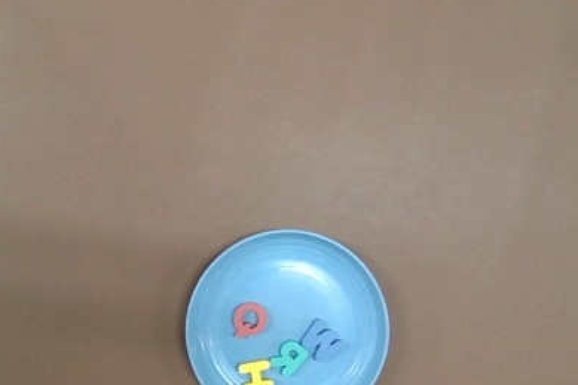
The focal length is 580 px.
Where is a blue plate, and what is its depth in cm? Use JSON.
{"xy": [289, 301], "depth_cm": 57.4}
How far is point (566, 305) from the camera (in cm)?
58.4
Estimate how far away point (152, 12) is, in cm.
57.8
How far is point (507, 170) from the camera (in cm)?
58.3
